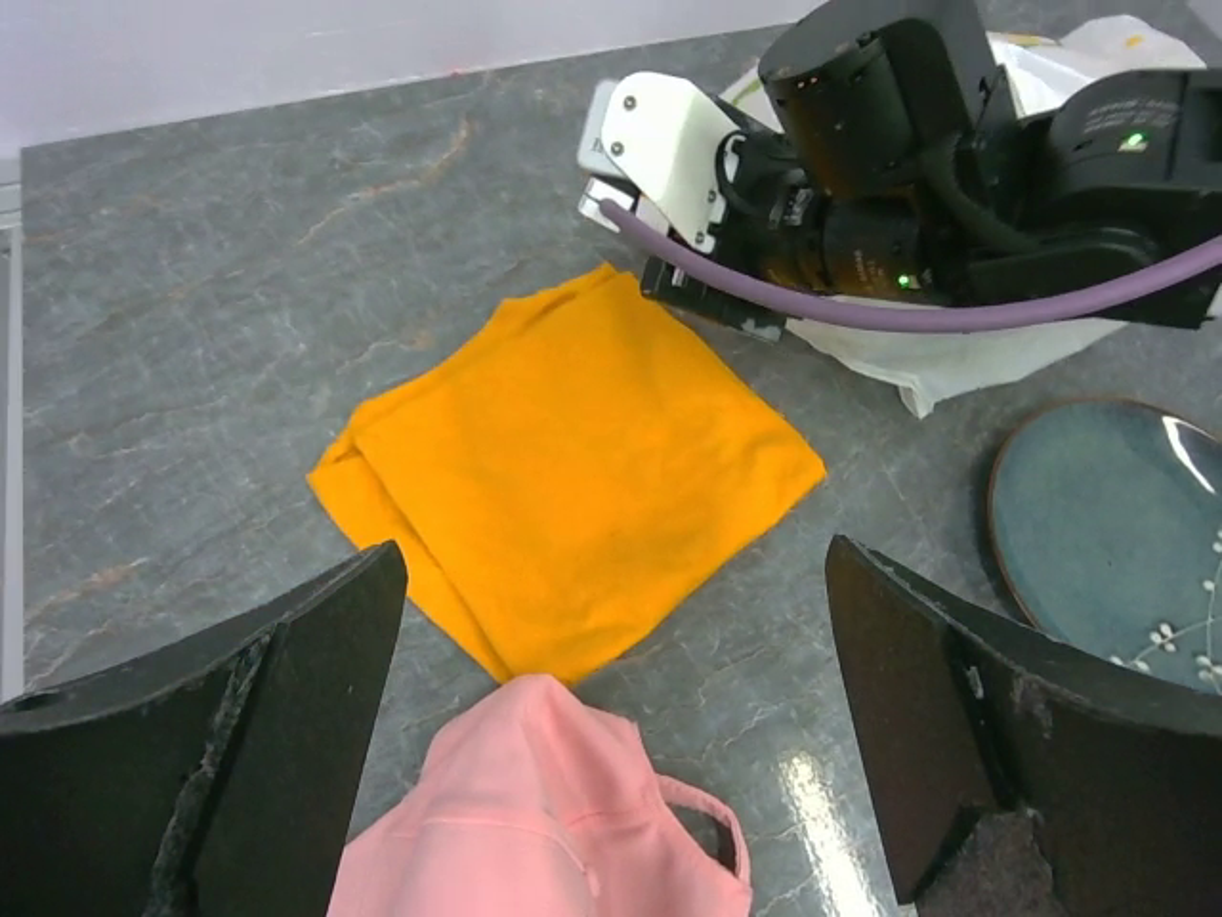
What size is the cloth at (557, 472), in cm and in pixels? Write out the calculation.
True size ≈ 25.5 cm
Endpoints: (413, 599), (703, 345)
Size in pixels = sqrt((703 - 413)^2 + (599 - 345)^2) = 386 px
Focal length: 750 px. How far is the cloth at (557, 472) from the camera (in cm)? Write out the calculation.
Distance from the camera = focal length * true size / size in pixels = 750 * 25.5 / 386 = 49.5 cm
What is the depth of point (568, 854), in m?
0.329
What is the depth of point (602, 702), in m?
0.433
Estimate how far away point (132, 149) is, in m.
0.588
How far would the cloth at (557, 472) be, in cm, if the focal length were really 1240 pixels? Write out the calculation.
Distance from the camera = focal length * true size / size in pixels = 1240 * 25.5 / 386 = 81.9 cm
